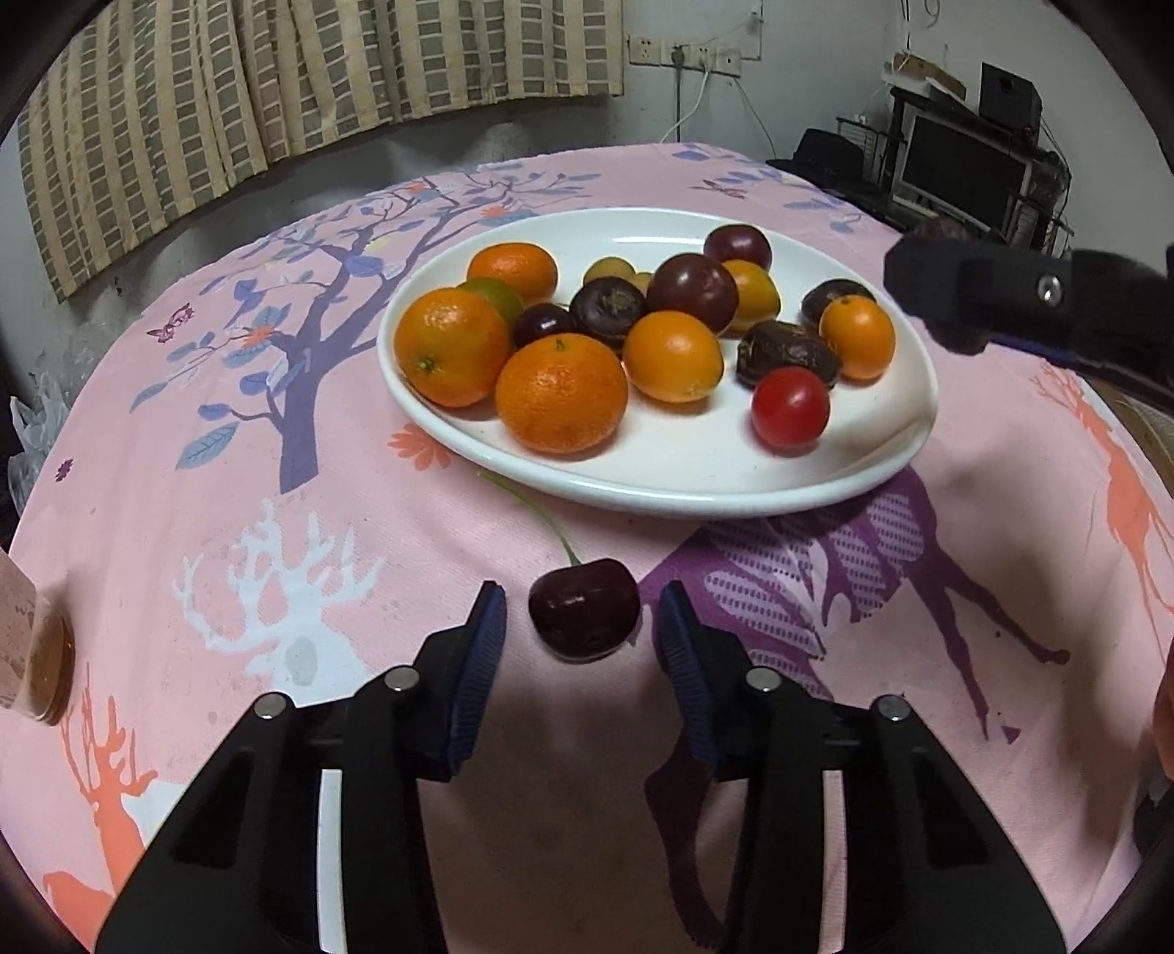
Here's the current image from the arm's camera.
Input: what is distance of the red cherry tomato to the camera
Report lengths in centimetres. Number only.
Output: 14.0
Input: what is distance of the dark brown fruit near [772, 346] to the camera
Report lengths in centimetres. Number only.
Output: 16.3
Input: what is distance of the white plate to the camera
Report lengths in centimetres. Number only.
Output: 15.4
Input: what is distance of the dark cherry near [585, 610] to the camera
Report lengths in centimetres. Number only.
Output: 10.7
Input: How much is the width of the dark cherry near [585, 610]? Report lengths in centimetres. Number only.
Output: 2.7
Input: Can you measure the dark brown fruit near [772, 346] to the white plate near [698, 461]? Report lengths in centimetres. Number only.
Output: 6.0
Input: Measure the red cherry tomato near [792, 405] to the dark cherry near [585, 610], straight line. Report lengths in centimetres. Number only.
Output: 9.7
